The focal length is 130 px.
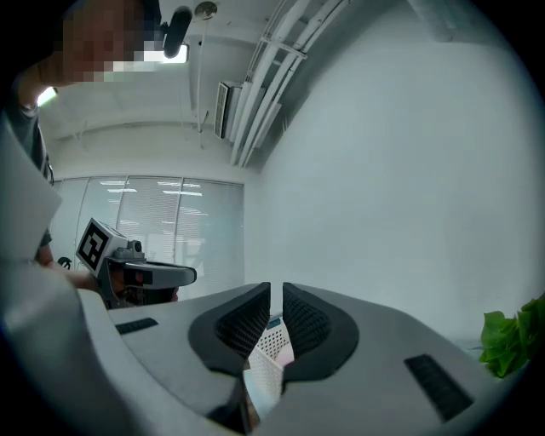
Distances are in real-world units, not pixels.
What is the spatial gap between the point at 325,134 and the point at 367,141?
387mm

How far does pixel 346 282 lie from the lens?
65.9 centimetres

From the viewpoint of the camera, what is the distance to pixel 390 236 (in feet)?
1.530

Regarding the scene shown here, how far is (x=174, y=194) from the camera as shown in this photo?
70.35 inches

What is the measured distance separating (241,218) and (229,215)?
0.204 meters

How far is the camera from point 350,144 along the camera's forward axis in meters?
0.665

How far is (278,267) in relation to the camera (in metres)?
1.443

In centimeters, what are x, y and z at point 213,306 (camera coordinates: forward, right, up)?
(6.0, -3.4, -5.0)

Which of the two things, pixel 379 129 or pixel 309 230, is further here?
pixel 309 230

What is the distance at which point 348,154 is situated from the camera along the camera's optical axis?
2.237ft

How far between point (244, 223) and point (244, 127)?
1.452 meters

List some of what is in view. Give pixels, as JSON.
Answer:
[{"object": "plant", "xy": [511, 336]}, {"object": "basket", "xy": [271, 342]}]

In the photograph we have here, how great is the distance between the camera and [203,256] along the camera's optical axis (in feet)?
5.899

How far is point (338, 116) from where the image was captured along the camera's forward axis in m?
0.725

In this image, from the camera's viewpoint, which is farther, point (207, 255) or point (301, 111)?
point (207, 255)

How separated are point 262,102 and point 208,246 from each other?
2086 mm

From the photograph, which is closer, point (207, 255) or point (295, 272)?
point (295, 272)

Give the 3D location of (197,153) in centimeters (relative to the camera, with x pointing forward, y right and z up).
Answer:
(203.5, -142.5, 118.9)
